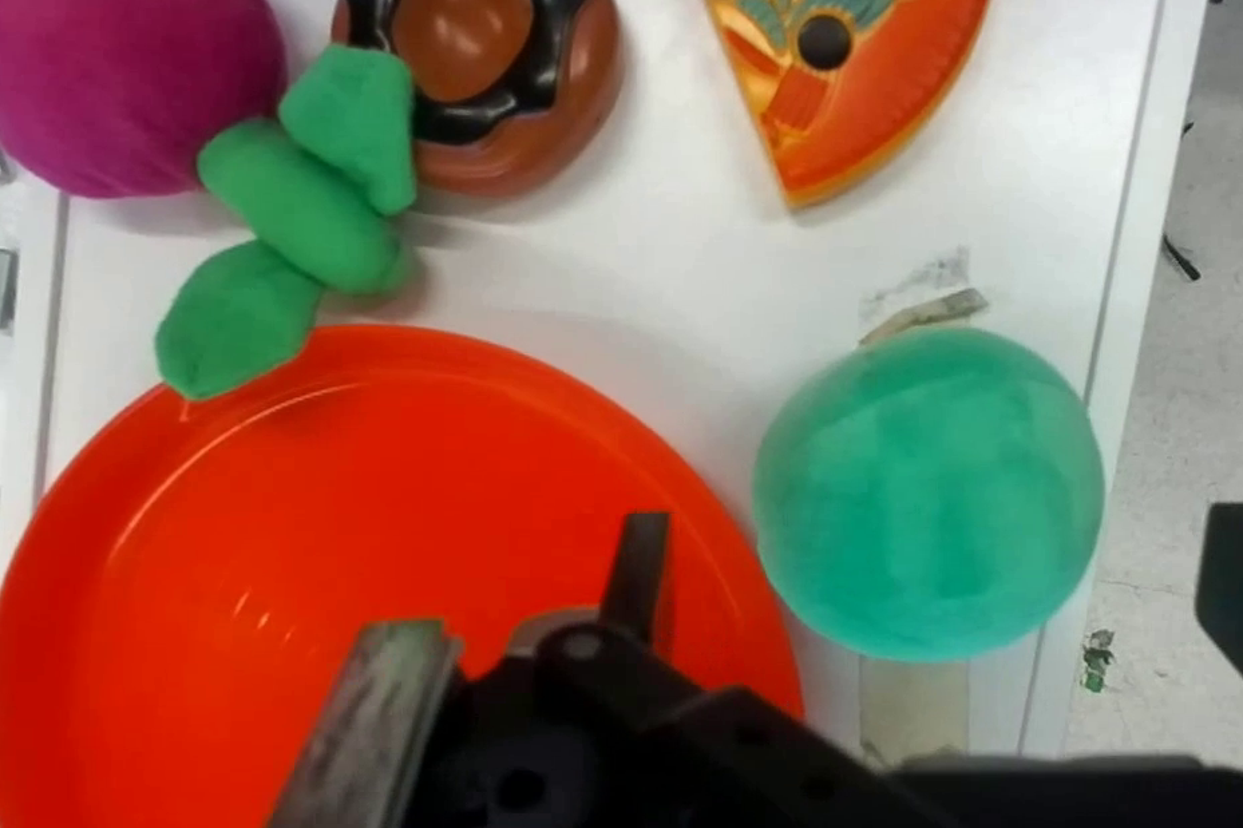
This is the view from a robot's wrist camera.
Prompt: Right or left: which way would the magenta-pink plush need to move to be horizontally centred in the frame?
Response: Right.

Prompt: Along the horizontal axis of the image, is the toy pizza slice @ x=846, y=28 left or right of the magenta-pink plush?
Response: Right.

Prompt: For the ball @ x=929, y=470 to end up at the magenta-pink plush, does it shift right or left?
Response: Left.

Prompt: To bring the ball over to the magenta-pink plush, does the robot need to move it down or up in the image?
Response: Up.

Prompt: Robot gripper fingers open to 9.9 cm: is the ball too wide to fit between them? Return a boolean.
Response: False

Prompt: Moving the ball toward the toy pizza slice: up or down, as seen in the picture?
Response: Up.

